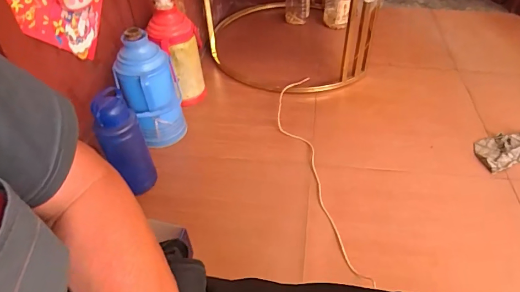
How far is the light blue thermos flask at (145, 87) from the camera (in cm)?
106.6
